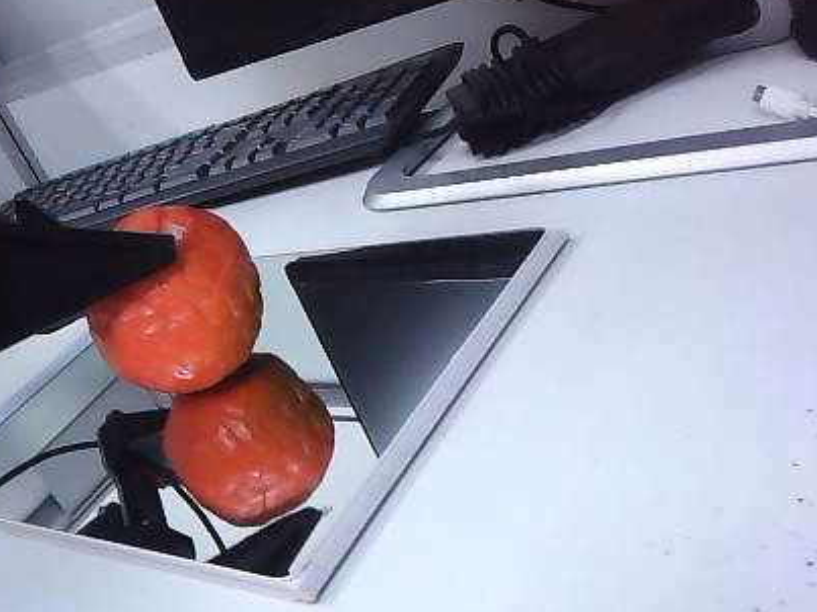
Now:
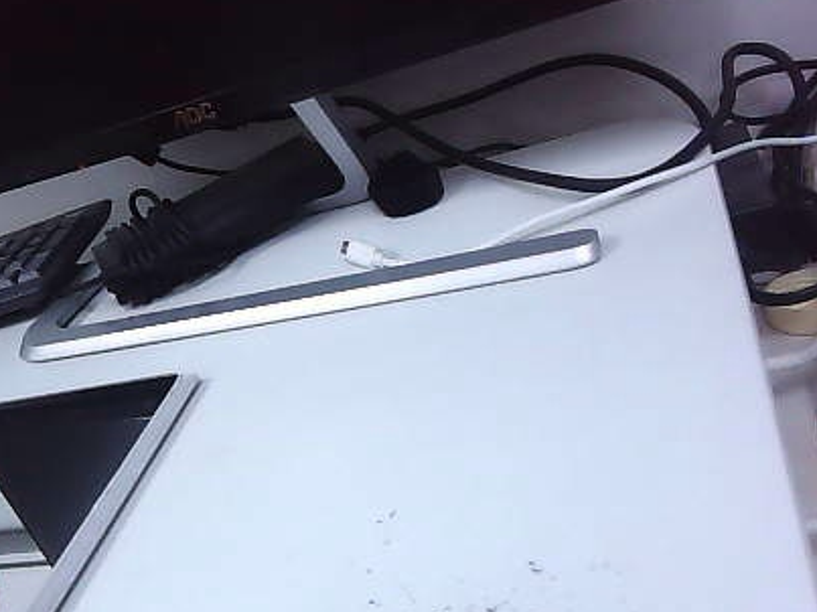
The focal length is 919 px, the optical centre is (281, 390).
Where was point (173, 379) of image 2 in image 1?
[538, 235]
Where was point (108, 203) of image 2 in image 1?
[460, 45]
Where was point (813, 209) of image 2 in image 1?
out of view
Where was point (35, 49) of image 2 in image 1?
out of view
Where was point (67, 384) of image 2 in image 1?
[415, 234]
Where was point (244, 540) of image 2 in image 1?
[627, 411]
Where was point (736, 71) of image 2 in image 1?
out of view
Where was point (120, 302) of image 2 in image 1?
[472, 152]
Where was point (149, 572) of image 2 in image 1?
[513, 432]
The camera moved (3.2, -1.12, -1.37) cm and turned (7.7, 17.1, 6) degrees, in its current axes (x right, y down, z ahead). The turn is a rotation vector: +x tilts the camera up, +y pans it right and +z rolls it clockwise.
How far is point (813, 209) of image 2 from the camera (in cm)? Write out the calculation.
Match in image 1: out of view, so can't triangulate
Depth by eye ≈ 39.8 cm
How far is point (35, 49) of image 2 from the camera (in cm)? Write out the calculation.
Match in image 1: out of view, so can't triangulate
Depth by eye ≈ 45.1 cm
